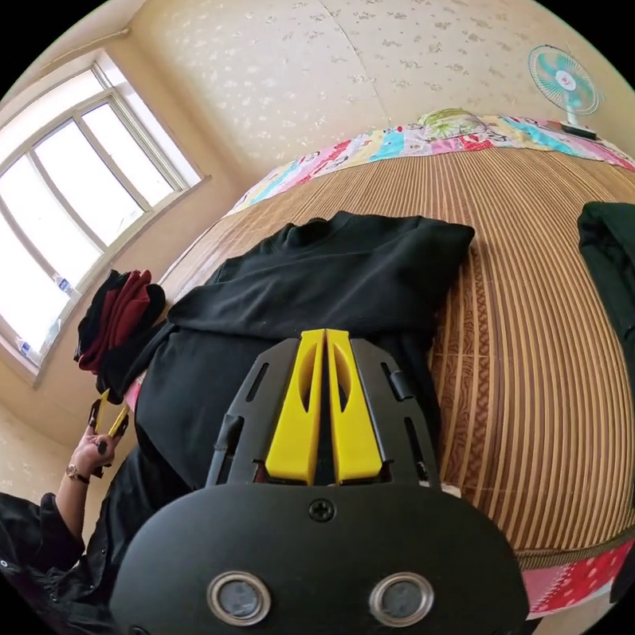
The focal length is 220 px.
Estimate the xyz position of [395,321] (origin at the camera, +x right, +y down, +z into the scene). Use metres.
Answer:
(0.082, 0.003, 0.225)

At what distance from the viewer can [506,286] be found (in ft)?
0.733

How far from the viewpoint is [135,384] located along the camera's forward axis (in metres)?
0.476

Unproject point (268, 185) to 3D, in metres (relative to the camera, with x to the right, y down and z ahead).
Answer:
(-0.359, -0.981, 1.489)

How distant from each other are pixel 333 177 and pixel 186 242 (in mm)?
1581

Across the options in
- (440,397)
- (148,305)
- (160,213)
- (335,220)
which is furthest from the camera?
(160,213)

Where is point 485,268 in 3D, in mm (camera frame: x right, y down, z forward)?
(232, -74, 256)

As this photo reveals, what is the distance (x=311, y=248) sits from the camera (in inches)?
16.86

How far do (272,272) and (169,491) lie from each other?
533 mm

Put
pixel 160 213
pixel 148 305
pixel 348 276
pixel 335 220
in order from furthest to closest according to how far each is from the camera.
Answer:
pixel 160 213 → pixel 148 305 → pixel 335 220 → pixel 348 276

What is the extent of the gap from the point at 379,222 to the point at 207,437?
43.8cm

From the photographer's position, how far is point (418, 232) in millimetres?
276

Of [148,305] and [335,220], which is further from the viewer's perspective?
[148,305]

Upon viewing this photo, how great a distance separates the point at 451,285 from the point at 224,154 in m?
2.717

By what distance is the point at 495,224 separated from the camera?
302 millimetres

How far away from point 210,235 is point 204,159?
1.456 m

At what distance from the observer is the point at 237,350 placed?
0.320 metres

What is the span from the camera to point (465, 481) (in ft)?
0.418

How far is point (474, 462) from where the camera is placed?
134 mm

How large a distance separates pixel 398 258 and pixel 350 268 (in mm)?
86

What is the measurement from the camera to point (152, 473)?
0.345m

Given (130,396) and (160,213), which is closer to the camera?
(130,396)

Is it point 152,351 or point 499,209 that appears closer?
point 499,209
